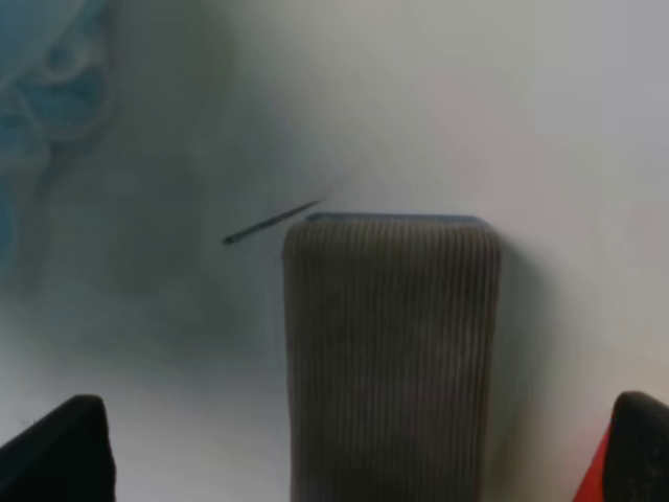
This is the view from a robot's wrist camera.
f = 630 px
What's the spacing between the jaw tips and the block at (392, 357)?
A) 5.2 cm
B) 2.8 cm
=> A) 5.2 cm
